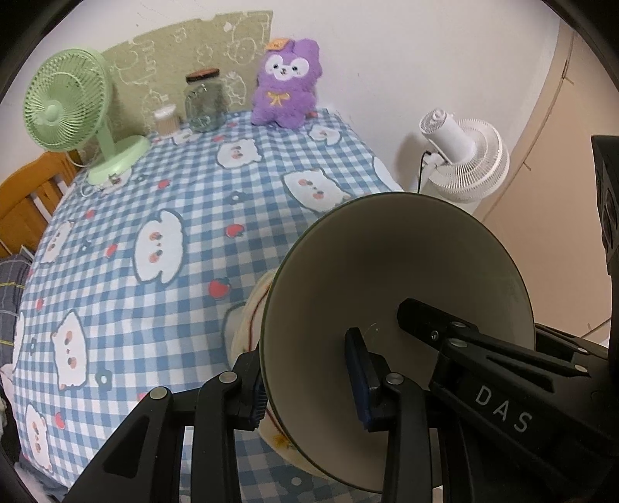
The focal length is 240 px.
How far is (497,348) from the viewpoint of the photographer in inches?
2.48

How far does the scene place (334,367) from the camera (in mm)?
109

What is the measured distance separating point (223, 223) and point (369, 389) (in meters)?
0.264

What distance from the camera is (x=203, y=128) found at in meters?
0.407

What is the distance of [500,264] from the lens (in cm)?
9.5

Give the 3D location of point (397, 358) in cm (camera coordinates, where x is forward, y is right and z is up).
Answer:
(12.9, 5.1, -5.2)

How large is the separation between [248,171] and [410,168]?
2.217 ft

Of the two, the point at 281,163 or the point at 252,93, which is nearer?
the point at 281,163

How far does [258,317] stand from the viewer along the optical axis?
16.3cm

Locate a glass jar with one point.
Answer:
(203, 101)

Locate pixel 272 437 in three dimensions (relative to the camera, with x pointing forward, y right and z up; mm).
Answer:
(131, -27, -113)

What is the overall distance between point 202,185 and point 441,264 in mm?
334

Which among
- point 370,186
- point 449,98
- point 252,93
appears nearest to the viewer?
point 370,186

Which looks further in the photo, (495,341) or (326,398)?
(326,398)

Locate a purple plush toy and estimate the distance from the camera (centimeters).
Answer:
(286, 85), 36.4 centimeters

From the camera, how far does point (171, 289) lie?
22.5 centimetres

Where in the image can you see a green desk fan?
[66,112]

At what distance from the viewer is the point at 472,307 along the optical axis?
11.1 cm

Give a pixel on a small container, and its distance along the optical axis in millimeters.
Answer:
(166, 120), 366 millimeters

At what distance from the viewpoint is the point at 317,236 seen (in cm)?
9.4

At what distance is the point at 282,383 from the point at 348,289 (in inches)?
2.48
